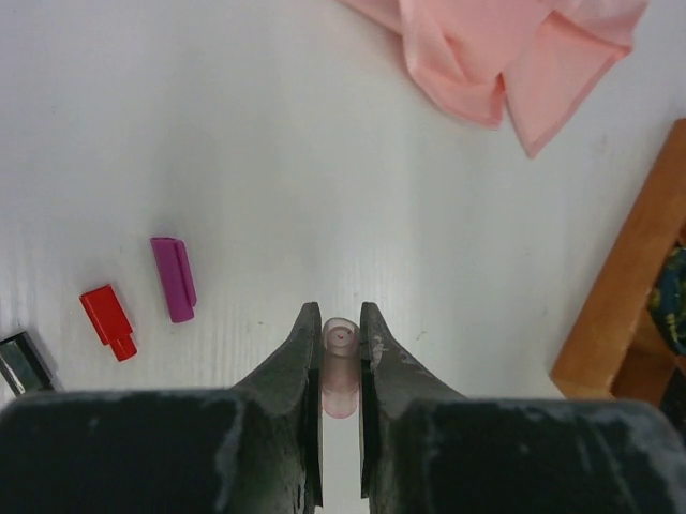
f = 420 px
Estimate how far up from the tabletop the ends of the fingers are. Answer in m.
0.090 m
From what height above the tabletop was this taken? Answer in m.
0.218 m
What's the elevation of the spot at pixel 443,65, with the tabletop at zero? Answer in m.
0.017 m
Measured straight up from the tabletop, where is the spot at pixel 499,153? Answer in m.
0.000 m
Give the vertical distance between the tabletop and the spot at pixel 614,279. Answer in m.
0.017 m
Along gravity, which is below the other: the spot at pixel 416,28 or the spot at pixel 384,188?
the spot at pixel 384,188
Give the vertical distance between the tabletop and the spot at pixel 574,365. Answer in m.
0.017 m
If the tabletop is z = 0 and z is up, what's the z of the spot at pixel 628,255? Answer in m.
0.019 m
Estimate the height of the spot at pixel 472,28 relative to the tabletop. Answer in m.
0.033 m
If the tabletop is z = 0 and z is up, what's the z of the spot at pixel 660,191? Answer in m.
0.020 m
